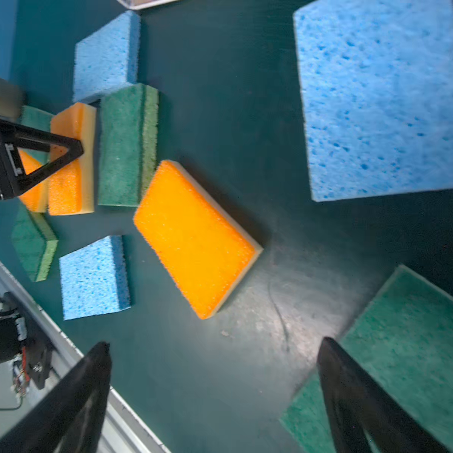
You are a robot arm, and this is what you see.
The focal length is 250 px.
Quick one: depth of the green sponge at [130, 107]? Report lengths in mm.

257 millimetres

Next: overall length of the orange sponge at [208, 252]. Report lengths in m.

0.116 metres

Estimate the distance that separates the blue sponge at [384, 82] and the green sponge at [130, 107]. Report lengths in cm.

21.3 centimetres

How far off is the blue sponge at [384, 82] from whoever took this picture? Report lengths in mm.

142 millimetres

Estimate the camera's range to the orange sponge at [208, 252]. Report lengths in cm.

19.9 centimetres

